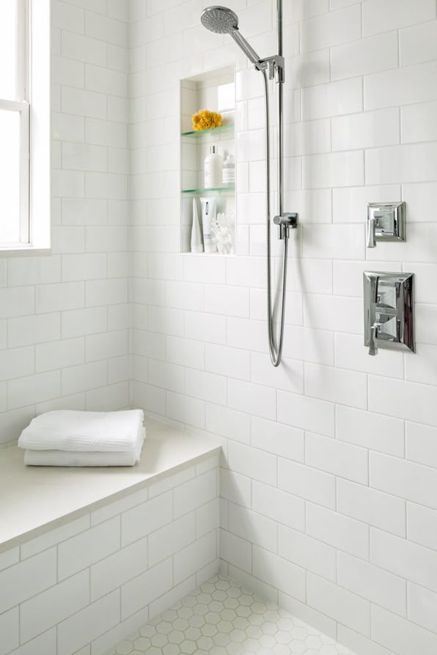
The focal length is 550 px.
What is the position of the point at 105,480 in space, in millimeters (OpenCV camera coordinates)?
(-393, 532, 1912)

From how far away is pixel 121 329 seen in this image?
101 inches

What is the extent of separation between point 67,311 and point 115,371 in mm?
383

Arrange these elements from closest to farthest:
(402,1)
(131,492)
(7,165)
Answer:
(402,1)
(131,492)
(7,165)

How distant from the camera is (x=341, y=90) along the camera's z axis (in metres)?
1.71

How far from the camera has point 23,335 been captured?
222cm

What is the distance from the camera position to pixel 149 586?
198cm

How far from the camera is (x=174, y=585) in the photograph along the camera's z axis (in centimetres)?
208

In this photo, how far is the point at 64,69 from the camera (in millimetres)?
2227

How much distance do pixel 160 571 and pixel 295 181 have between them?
1.48 m

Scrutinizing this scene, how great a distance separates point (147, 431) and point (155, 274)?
2.27 ft

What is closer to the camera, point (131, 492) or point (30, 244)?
point (131, 492)

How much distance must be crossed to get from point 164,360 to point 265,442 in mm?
632

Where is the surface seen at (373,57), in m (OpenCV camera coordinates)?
(0.47, -0.82, 1.63)

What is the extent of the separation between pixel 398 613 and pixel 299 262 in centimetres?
115

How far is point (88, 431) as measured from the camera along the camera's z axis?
6.68 feet

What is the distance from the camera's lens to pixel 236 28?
1.69 meters

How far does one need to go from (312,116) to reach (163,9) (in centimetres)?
98

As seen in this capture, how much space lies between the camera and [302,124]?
183 centimetres

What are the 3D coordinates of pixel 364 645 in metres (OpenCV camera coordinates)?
(0.47, 1.03, 1.83)

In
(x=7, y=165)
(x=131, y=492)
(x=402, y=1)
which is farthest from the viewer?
(x=7, y=165)

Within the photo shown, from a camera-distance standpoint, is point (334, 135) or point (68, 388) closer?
point (334, 135)

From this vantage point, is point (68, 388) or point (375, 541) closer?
point (375, 541)
